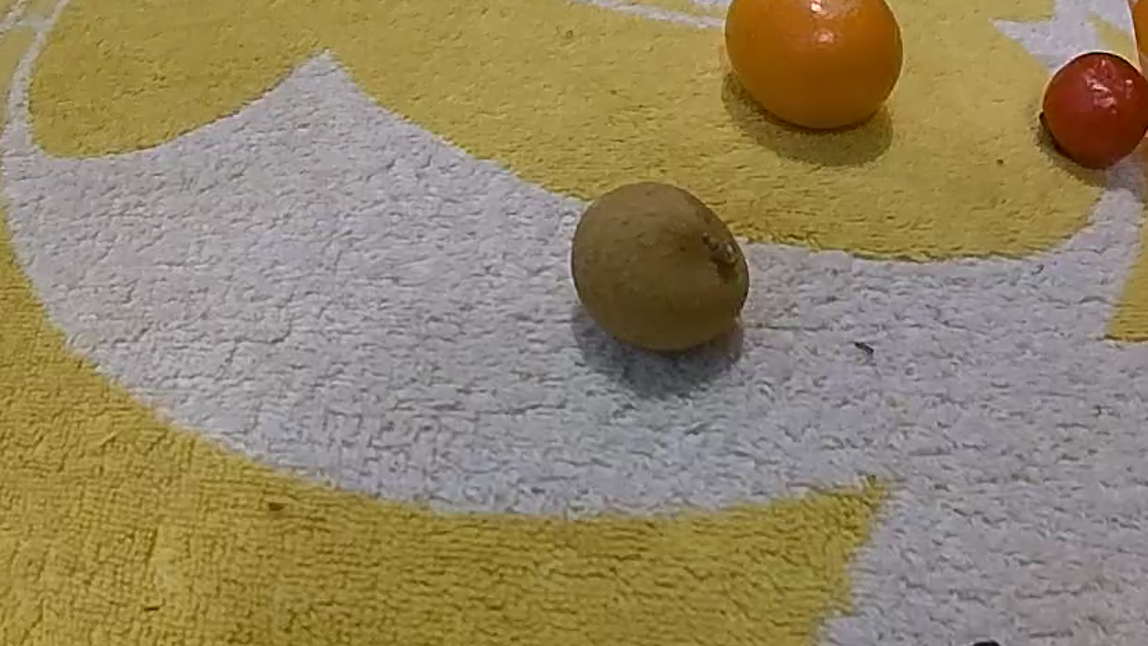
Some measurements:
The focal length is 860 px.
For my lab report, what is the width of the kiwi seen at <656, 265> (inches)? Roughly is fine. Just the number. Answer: 1
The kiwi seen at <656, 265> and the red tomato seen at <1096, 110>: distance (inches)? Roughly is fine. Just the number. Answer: 5
